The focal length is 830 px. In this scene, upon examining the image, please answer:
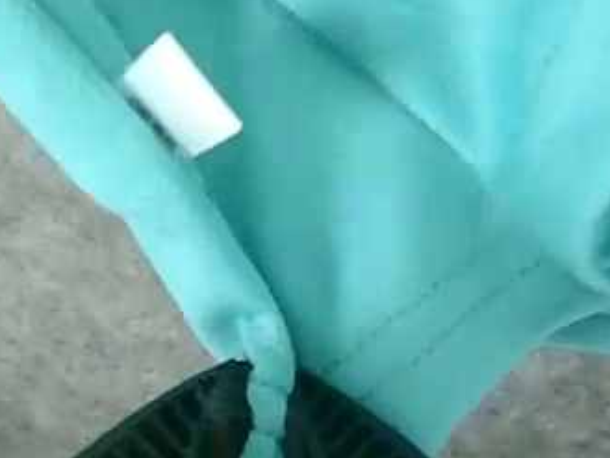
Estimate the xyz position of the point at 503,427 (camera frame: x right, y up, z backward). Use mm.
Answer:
(43, -43, -180)

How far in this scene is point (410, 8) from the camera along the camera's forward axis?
12.8 cm

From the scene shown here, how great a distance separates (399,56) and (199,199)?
0.136ft

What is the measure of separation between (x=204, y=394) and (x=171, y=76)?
0.051m

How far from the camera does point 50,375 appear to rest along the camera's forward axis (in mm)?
205

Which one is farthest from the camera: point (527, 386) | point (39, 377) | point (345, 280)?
point (39, 377)

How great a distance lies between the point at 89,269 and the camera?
0.607 feet

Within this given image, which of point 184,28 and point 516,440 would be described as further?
point 516,440

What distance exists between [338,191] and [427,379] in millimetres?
37

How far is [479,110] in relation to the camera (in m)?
0.133

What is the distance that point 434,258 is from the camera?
0.471ft

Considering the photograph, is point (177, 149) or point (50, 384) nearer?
point (177, 149)

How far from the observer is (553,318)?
0.141m

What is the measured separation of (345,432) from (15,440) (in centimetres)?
13.5

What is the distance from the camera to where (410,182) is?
141mm

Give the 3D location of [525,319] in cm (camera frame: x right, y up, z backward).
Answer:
(3.8, -1.6, -14.2)

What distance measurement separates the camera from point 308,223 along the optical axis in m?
0.147

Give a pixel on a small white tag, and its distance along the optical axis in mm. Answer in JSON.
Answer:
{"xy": [182, 101], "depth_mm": 138}
